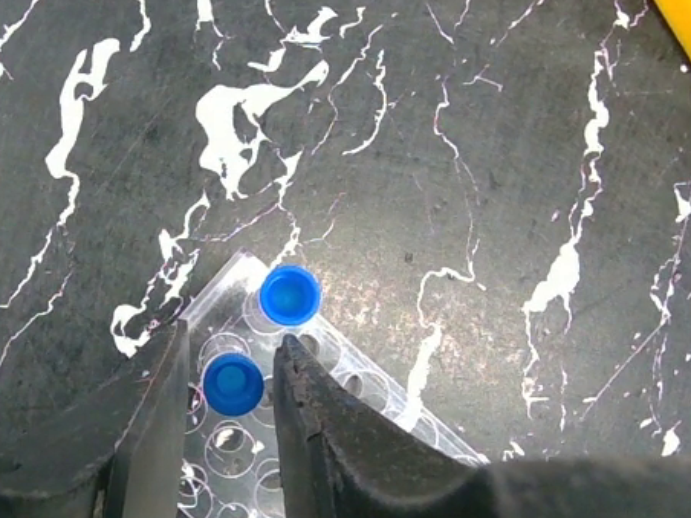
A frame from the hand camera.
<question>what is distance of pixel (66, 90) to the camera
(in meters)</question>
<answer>0.216</answer>
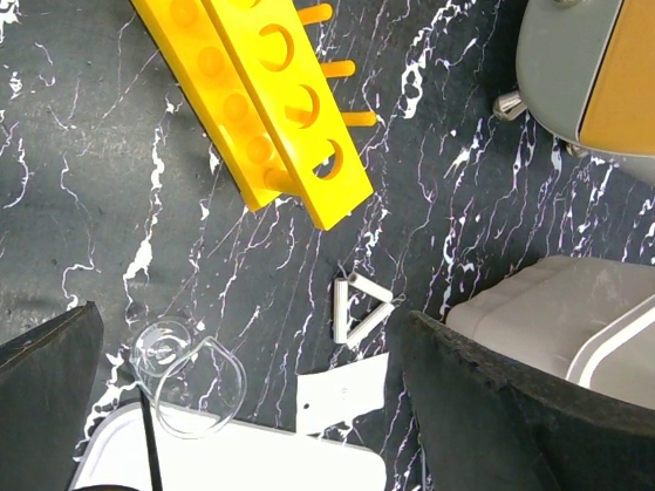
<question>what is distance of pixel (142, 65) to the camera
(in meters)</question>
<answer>0.291</answer>
